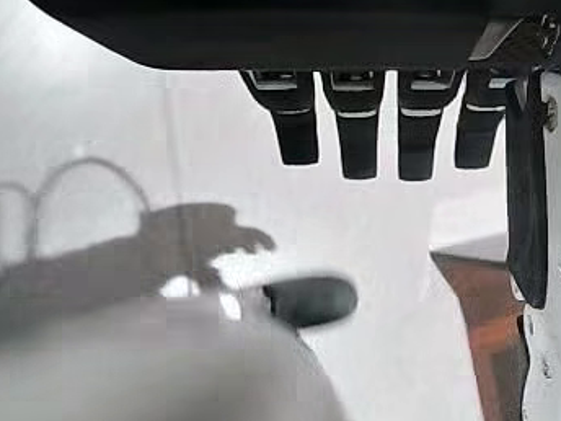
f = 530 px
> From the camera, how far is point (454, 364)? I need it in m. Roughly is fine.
About 0.65 m.
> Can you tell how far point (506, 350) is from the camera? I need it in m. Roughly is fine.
It's roughly 0.66 m from the lens.
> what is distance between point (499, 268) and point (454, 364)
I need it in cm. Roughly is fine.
It's about 14 cm.
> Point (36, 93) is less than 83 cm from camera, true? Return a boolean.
true
